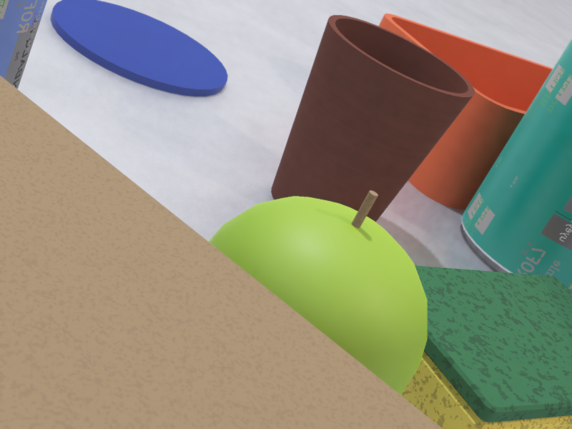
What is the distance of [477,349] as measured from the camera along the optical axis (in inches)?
10.65

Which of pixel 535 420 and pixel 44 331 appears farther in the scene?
pixel 535 420

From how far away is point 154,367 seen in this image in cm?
15.2

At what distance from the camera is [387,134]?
12.98 inches

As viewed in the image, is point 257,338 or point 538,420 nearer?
point 257,338

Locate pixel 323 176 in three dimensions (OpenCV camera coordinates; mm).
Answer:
(15, -15, 344)

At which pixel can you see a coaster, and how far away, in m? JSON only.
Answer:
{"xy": [139, 47], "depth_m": 0.439}

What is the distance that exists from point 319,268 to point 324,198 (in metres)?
0.14

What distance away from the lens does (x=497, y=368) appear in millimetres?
266

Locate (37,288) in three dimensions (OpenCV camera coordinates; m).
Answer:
(-0.045, 0.013, 0.156)

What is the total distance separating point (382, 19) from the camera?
493 mm

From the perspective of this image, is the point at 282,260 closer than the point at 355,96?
Yes

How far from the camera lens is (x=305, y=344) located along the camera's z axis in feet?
0.59

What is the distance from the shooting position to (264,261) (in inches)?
8.31

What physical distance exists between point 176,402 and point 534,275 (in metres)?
0.23

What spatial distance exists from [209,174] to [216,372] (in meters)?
0.21

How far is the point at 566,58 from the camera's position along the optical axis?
1.270 ft

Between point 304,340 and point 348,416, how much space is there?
0.02 meters
